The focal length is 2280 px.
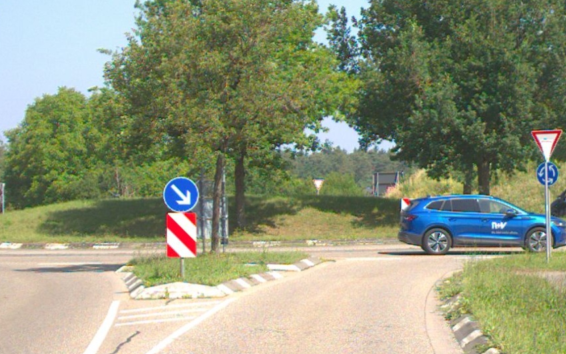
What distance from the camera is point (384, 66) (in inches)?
2772

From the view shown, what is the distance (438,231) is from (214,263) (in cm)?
1673

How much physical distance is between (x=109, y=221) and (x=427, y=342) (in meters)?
46.3

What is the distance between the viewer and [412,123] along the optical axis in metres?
70.1

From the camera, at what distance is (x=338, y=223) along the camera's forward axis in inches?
2750

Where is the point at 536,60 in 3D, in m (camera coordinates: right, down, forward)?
(7.62, -3.49, 68.71)

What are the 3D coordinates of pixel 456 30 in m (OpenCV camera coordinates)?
(5.51, -4.62, 72.60)

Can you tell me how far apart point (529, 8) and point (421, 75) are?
3.91 metres

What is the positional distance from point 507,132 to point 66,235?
534 inches

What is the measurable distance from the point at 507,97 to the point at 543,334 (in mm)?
46572

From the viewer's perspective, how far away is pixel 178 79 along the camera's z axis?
51867 millimetres

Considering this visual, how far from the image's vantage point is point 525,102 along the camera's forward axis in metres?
68.9

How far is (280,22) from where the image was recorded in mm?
52622

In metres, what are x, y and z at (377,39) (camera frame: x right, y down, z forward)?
(3.03, -4.37, 73.32)

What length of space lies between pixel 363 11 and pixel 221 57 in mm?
21604

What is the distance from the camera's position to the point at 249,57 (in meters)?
53.3

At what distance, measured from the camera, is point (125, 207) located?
241 feet

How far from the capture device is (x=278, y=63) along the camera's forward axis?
2139 inches
